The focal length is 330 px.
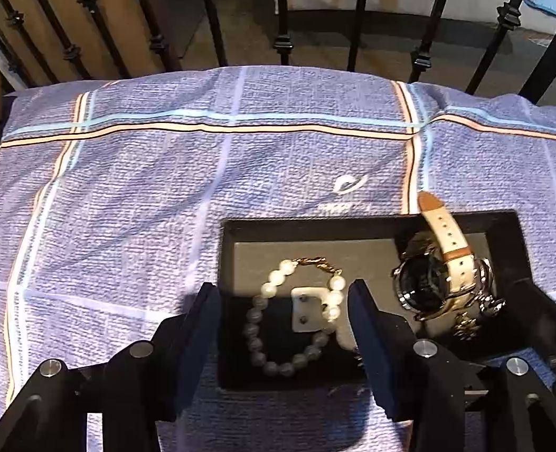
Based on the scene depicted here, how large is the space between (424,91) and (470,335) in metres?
0.227

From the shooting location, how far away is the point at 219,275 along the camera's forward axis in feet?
0.580

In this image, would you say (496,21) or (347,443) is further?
(496,21)

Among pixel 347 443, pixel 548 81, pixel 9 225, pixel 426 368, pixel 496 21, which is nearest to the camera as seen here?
pixel 426 368

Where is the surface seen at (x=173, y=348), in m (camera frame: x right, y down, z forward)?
(-0.028, 0.033, 0.080)

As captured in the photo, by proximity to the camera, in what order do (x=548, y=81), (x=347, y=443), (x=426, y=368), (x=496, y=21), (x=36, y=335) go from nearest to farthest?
(x=426, y=368) → (x=347, y=443) → (x=36, y=335) → (x=548, y=81) → (x=496, y=21)

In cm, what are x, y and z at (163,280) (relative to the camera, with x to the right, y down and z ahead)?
(-7.7, 3.8, 20.8)

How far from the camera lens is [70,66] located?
1.789 feet

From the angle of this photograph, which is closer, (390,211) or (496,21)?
(390,211)

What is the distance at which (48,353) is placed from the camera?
187 mm

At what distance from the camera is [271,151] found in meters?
0.243

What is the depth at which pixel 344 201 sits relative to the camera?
0.226m

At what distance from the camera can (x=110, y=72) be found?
22.49 inches

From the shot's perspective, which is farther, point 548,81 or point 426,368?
point 548,81

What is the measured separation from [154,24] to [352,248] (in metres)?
0.499

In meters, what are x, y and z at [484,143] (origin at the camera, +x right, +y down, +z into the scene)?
(0.181, -0.069, 0.235)

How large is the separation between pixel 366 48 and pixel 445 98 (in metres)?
0.867

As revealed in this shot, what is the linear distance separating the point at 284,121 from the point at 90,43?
52.7 cm

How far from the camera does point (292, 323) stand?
0.651 feet

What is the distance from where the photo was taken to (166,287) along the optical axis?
0.206 meters

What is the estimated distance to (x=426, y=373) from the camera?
0.069m

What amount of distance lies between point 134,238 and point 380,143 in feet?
0.664

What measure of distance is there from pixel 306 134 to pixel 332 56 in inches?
33.63
